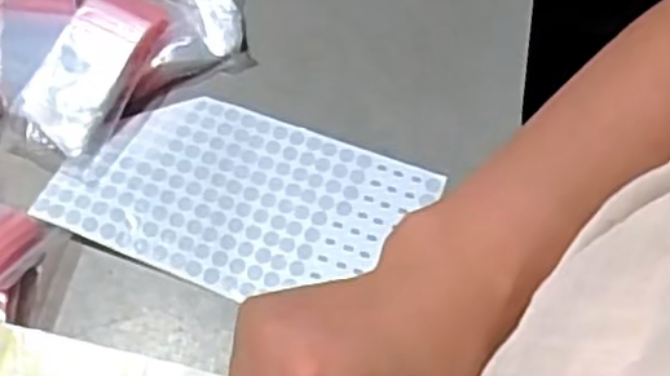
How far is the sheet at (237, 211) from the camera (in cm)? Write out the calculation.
Edge pixels: (32, 214), (444, 177)
Real size ≈ 26.6 cm
Size in pixels = √((444 − 32)² + (214 − 177)²) = 414 px
Focal length ≈ 860 px
Depth = focal length × real size / size in pixels = 860 × 26.6 / 414 = 55.3 cm
